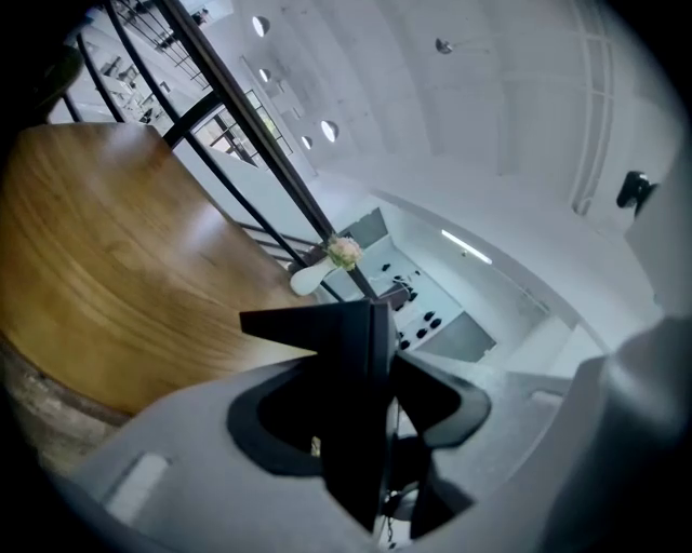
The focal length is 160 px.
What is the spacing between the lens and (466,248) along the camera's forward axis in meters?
3.091

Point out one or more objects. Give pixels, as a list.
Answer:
- telephone (353,399)
- table (119,270)

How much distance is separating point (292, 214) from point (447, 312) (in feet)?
12.579

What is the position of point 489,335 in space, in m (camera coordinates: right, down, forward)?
(3.067, 1.334, 2.870)

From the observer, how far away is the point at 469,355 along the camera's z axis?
113.82 inches

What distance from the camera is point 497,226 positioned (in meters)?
1.484

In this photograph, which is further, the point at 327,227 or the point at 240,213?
the point at 240,213

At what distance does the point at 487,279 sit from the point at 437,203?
2149 mm

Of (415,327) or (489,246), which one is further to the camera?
(415,327)

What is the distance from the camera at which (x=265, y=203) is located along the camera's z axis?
1.971 m

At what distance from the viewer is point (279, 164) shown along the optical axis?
0.635m

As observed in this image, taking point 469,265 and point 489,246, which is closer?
point 489,246

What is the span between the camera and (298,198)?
0.767 m

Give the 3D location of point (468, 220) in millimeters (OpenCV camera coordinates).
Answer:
(1443, -676, 1699)

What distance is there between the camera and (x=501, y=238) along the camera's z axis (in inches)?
55.65

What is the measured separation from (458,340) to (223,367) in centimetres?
413.5

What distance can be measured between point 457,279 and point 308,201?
152.25 inches

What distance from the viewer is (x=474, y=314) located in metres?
3.147
